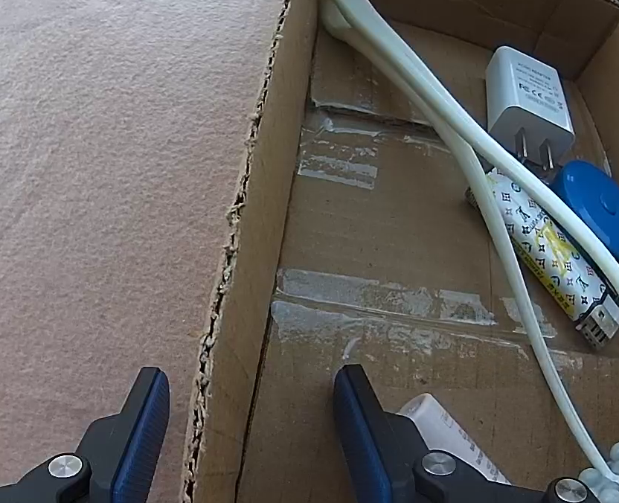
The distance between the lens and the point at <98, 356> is 0.127 m.
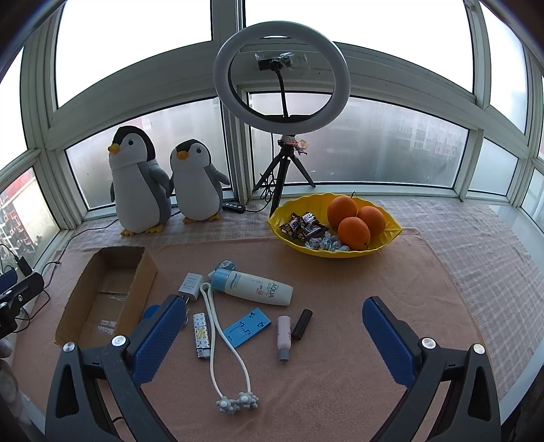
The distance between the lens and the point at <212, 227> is 0.522 m.
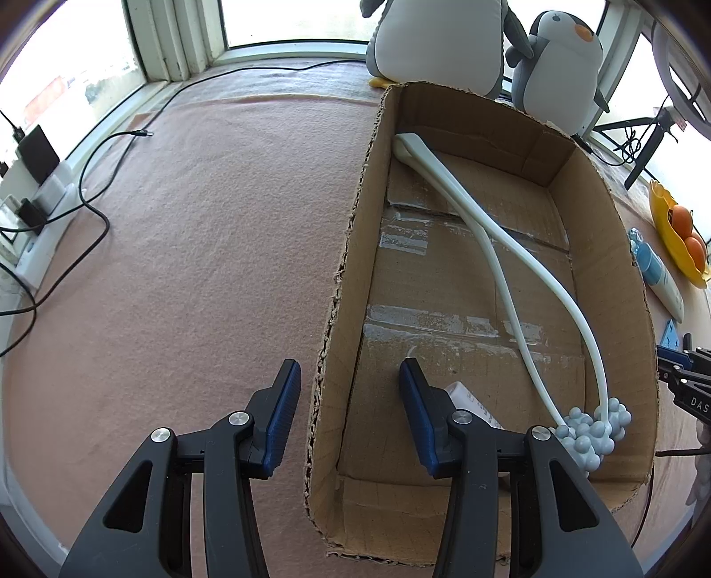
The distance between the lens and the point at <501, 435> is 0.070 m.
